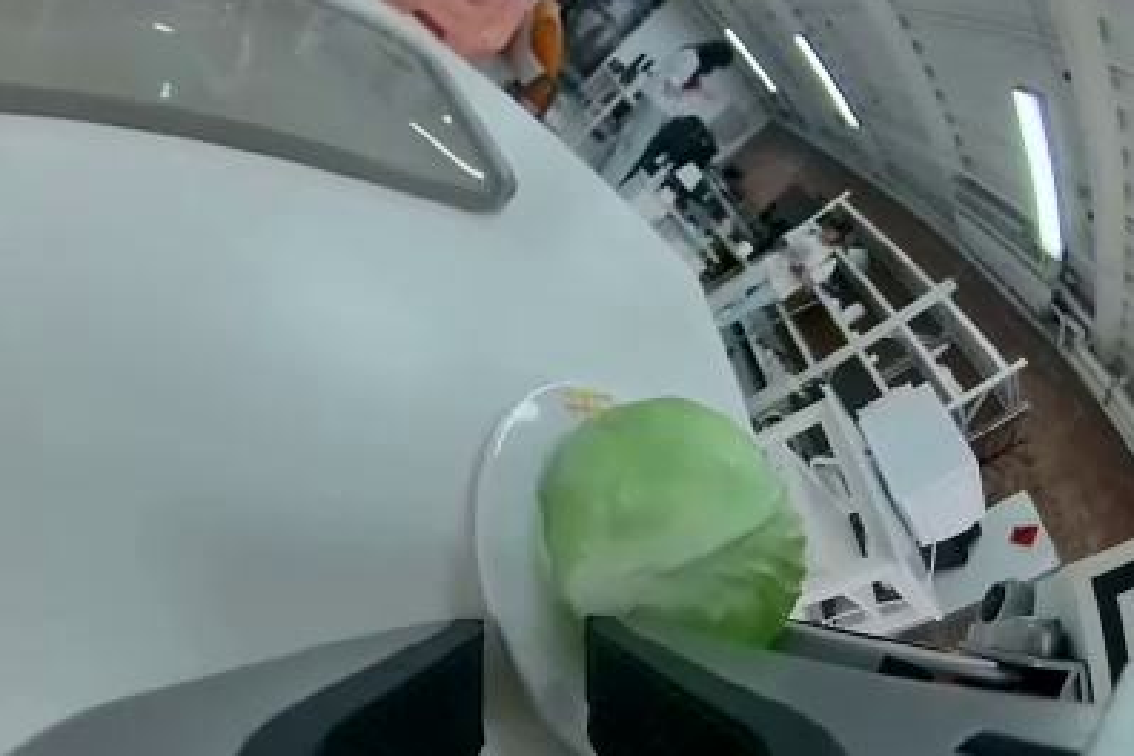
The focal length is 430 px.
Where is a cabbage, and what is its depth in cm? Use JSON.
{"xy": [665, 516], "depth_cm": 9.9}
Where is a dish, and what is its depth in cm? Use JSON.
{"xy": [508, 522], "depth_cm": 13.0}
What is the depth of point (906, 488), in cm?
95.3
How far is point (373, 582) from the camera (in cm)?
9.9
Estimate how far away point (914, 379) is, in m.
3.15
